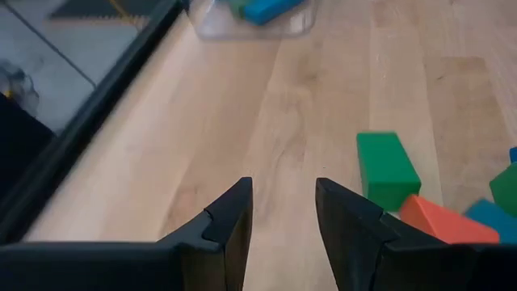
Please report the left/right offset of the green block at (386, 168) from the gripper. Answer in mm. It's 70 mm to the right.
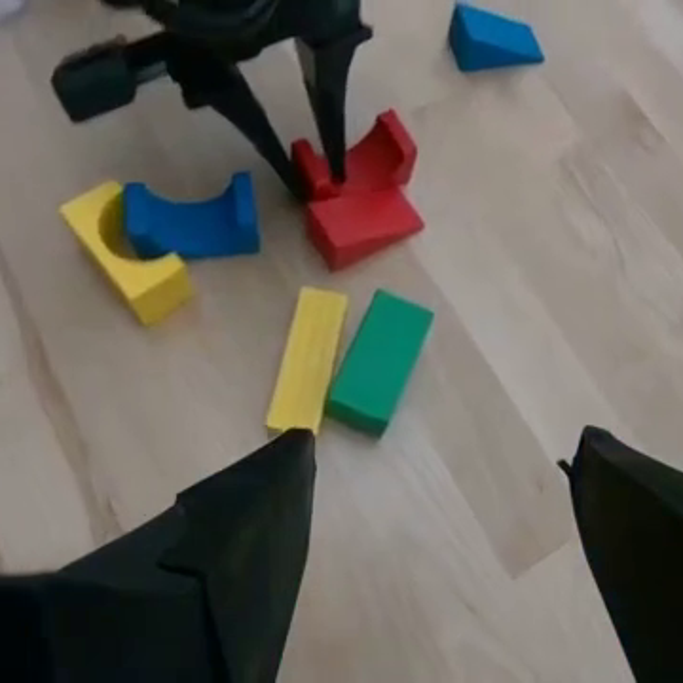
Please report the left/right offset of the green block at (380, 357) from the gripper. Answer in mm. It's 18 mm to the left.
